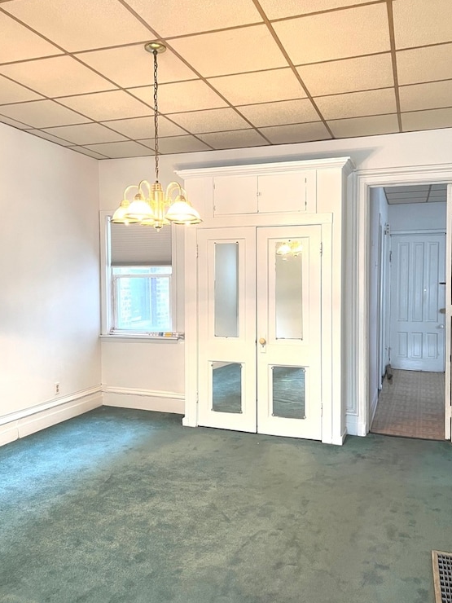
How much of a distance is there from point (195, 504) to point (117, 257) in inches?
127

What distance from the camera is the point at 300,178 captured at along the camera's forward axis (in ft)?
14.1

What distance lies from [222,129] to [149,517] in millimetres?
3217

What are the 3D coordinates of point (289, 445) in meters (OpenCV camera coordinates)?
(0.58, 1.30, 4.27)

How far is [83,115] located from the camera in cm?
394

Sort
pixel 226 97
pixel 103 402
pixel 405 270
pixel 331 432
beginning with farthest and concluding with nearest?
pixel 405 270 > pixel 103 402 > pixel 331 432 > pixel 226 97

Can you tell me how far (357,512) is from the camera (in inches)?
120

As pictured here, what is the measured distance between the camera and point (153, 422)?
5.00m

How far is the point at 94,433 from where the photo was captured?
4.67m

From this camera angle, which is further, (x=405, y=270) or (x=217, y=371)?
(x=405, y=270)

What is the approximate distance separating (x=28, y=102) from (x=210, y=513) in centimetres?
328

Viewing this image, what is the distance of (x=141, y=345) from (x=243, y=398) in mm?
1445

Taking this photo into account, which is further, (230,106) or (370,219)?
(370,219)

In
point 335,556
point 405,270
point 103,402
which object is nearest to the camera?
point 335,556

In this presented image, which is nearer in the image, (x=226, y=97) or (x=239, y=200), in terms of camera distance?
(x=226, y=97)

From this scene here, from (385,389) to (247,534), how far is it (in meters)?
4.37

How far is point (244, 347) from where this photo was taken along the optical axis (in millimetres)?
4615

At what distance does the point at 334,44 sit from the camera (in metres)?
2.68

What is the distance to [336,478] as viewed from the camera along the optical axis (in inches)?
140

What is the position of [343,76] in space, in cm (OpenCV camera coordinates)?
(77, -149, 310)

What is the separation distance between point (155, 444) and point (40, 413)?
131cm

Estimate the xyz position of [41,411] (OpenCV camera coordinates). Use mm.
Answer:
(-1842, 1098, 4800)

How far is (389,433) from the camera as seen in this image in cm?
461
